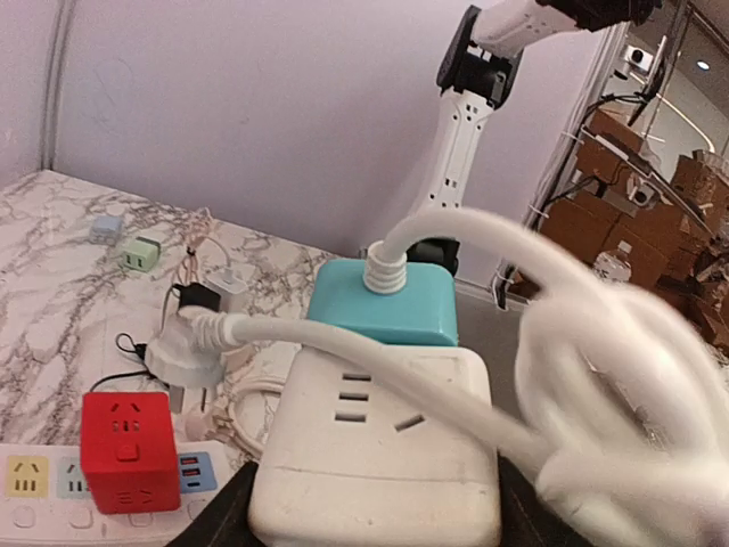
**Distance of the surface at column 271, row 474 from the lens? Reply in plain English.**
The camera is separated from the surface at column 271, row 474 by 7.6 cm.

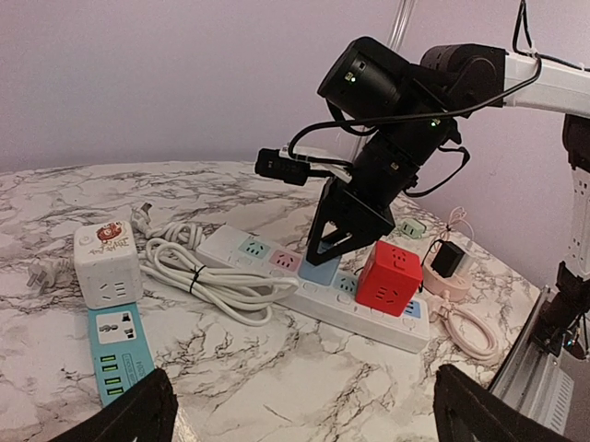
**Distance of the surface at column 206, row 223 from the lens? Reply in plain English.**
The camera is separated from the surface at column 206, row 223 by 47.5 cm.

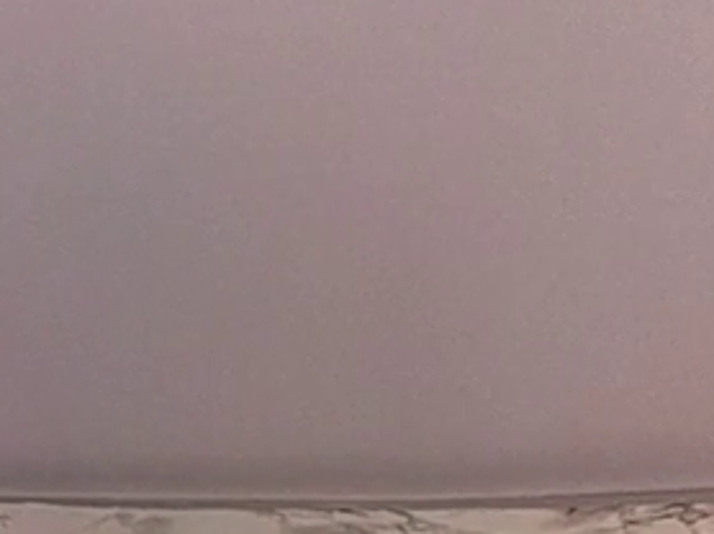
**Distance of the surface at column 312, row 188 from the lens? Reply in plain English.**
The camera is separated from the surface at column 312, row 188 by 51.6 cm.

